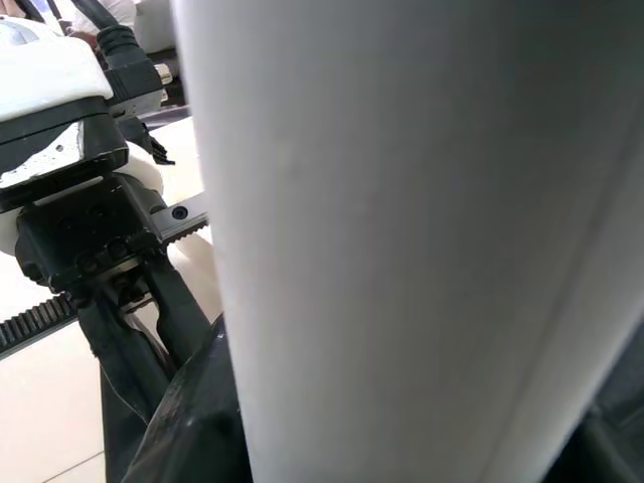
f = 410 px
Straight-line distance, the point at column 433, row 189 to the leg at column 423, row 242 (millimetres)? 6
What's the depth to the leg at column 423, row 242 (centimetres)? 4.6
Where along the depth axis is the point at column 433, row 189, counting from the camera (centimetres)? 4.3
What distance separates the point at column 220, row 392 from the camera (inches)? 2.5
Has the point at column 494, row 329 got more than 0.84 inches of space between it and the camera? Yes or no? Yes
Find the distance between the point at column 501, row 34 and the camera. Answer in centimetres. 3.8
